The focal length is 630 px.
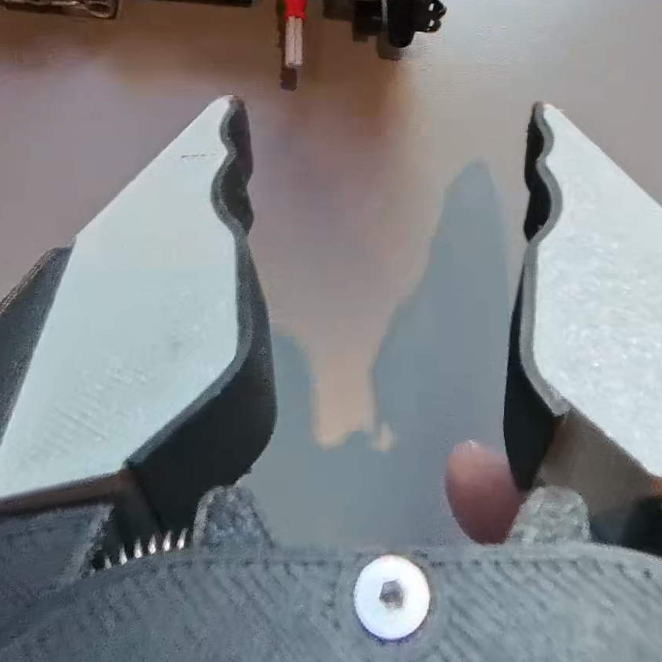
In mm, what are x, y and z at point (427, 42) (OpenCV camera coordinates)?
(32, -95, 186)

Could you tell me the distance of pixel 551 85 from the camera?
0.612 ft

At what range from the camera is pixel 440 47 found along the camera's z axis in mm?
186

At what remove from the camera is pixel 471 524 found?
16.1 centimetres

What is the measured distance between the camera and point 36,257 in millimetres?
163

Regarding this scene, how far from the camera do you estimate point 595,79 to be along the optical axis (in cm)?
18.9

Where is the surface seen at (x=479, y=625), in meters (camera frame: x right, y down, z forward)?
(0.012, 0.021, 0.055)

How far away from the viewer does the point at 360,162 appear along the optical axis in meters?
0.176

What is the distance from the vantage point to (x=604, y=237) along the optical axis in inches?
3.54

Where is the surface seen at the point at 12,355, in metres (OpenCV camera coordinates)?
(-0.037, 0.001, 0.082)

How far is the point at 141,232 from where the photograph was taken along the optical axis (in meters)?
0.096

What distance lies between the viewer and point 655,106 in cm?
18.9
